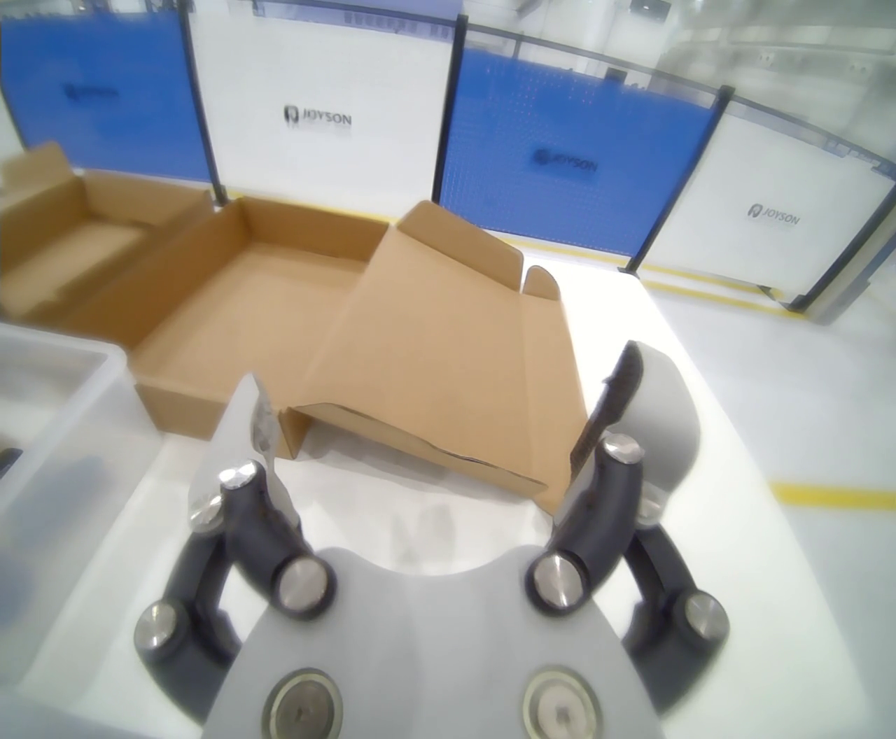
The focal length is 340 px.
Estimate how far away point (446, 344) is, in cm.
34.6
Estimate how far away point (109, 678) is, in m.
0.164
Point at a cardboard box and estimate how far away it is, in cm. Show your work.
Pixel: (411, 334)
Edge pixels: (117, 279), (576, 374)
Size in pixels = √((576 − 117)² + (374 − 279)²) = 469 px
True size ≈ 48.8 cm
Distance = focal length × true size / size in pixels = 340 × 48.8 / 469 = 35.4 cm
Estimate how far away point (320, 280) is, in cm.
45.1
